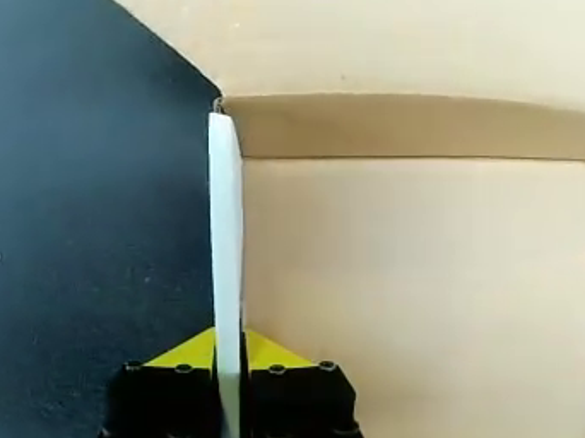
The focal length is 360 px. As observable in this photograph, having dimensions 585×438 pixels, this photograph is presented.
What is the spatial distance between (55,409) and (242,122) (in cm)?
13.8

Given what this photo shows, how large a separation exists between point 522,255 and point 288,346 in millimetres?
88

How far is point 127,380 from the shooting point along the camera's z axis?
0.072 metres

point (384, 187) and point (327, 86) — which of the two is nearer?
point (327, 86)

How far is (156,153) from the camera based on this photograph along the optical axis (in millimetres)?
124

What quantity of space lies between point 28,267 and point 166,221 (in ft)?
0.224

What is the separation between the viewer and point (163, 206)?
12.2 cm

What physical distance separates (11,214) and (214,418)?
0.127 meters

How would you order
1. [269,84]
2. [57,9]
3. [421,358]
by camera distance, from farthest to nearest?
[57,9] → [421,358] → [269,84]

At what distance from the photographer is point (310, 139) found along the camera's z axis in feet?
0.350

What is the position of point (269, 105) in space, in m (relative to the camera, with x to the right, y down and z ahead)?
(-0.006, -0.030, 0.091)

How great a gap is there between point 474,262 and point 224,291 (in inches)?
3.23

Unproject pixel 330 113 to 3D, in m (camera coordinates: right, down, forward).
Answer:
(0.011, -0.028, 0.094)

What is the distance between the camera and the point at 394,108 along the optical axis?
0.091 meters

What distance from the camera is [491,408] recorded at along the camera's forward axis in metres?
0.105

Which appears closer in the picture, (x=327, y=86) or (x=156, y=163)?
(x=327, y=86)

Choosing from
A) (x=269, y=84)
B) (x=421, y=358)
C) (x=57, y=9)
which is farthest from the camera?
(x=57, y=9)

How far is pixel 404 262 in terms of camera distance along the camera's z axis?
112 millimetres

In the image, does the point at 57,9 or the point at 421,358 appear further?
the point at 57,9

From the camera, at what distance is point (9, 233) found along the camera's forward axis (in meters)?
0.123

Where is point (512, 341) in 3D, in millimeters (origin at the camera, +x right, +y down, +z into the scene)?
(81, 44, 108)

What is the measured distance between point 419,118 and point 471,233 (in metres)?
0.044

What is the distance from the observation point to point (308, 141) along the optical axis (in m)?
0.107
